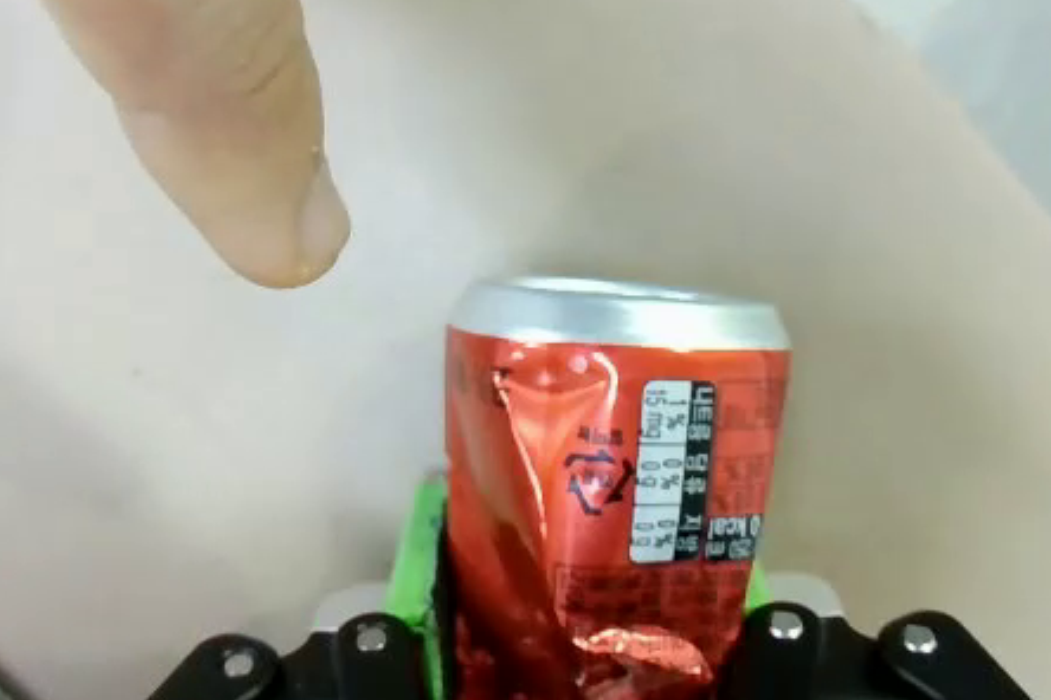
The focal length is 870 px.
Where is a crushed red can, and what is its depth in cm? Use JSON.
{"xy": [611, 405], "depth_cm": 9.8}
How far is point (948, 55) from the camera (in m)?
0.146
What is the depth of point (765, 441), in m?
0.101
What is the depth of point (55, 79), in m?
0.157
